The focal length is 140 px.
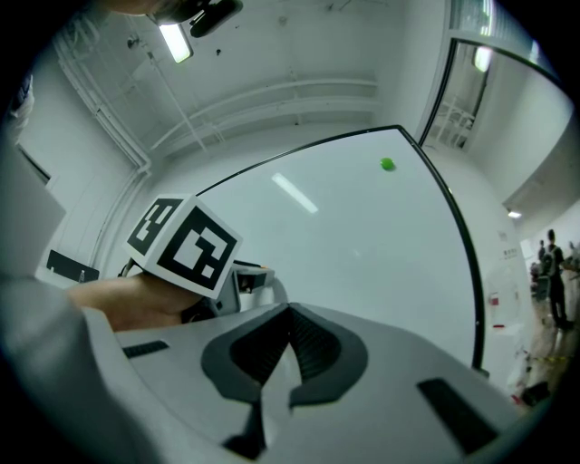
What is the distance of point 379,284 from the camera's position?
17.1 centimetres

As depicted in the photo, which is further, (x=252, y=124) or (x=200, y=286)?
(x=252, y=124)

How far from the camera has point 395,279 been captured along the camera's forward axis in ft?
0.535

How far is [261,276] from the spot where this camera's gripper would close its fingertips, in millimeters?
83

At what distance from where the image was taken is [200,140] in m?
1.453

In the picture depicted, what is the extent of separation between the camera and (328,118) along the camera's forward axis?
166.8 centimetres

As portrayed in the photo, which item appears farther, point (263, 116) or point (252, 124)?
point (252, 124)

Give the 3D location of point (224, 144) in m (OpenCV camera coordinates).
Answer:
(-1.032, -1.354, 1.775)

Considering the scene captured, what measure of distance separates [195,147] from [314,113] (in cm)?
205.6

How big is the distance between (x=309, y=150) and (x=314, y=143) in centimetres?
3.6

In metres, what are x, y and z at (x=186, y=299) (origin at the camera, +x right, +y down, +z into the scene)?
(-0.089, 0.057, 0.093)

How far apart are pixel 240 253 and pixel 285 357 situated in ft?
0.748

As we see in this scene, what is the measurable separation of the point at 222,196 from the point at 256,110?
172.5cm

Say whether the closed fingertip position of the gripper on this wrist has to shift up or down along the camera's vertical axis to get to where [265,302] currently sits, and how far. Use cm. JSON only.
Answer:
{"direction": "down", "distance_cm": 7.3}

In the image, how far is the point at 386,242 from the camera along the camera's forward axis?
0.623ft

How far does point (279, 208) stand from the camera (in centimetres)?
31.3

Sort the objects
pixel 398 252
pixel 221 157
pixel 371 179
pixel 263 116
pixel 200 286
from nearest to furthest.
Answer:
pixel 200 286 < pixel 398 252 < pixel 371 179 < pixel 263 116 < pixel 221 157

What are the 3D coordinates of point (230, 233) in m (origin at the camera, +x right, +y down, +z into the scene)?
(-0.056, 0.001, 0.119)

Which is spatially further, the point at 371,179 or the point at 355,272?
the point at 371,179

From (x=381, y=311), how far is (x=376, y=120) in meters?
2.277

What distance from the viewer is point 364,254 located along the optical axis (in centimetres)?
19.8

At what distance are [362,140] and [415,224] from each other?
262 mm

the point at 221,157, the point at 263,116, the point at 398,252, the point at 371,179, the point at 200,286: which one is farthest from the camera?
the point at 221,157

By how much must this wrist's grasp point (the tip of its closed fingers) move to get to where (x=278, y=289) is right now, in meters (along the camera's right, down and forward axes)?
(-0.016, 0.048, 0.125)

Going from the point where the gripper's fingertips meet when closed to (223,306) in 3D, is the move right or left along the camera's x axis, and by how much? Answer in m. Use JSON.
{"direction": "left", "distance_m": 0.057}

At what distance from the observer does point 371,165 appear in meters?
0.260

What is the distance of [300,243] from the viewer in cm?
25.4
